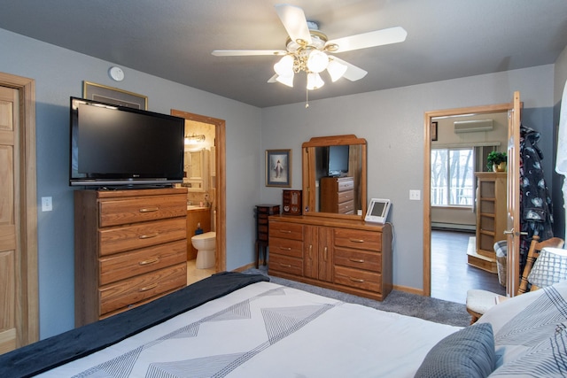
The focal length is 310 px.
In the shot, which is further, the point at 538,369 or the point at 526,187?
the point at 526,187

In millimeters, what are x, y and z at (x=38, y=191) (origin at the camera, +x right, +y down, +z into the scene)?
(-1893, 21, 2379)

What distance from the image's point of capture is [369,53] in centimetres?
256

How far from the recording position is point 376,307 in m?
3.18

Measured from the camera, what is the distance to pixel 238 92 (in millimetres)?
3768

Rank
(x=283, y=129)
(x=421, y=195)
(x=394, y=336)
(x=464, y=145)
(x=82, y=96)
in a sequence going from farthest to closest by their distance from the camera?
(x=464, y=145) → (x=283, y=129) → (x=421, y=195) → (x=82, y=96) → (x=394, y=336)

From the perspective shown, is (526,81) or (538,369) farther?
(526,81)

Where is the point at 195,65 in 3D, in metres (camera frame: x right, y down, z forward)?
(-0.82, -1.14, 2.85)

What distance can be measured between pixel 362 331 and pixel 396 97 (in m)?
2.97

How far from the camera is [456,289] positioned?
3.69m

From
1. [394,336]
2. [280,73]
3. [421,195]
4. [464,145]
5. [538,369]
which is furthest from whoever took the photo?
[464,145]

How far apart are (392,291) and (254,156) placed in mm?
2595

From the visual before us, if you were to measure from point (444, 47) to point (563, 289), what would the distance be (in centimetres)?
209

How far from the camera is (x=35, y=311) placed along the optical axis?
2361 millimetres

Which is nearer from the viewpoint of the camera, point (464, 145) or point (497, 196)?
point (497, 196)

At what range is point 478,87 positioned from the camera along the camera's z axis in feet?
10.4

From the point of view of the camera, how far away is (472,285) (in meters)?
3.86

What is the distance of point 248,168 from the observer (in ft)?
14.7

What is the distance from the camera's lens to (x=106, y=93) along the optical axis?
2.76 meters

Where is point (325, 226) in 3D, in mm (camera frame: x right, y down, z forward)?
(506, 447, 3701)

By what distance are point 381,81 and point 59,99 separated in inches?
119

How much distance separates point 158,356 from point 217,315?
1.30ft

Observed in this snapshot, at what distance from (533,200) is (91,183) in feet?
11.9
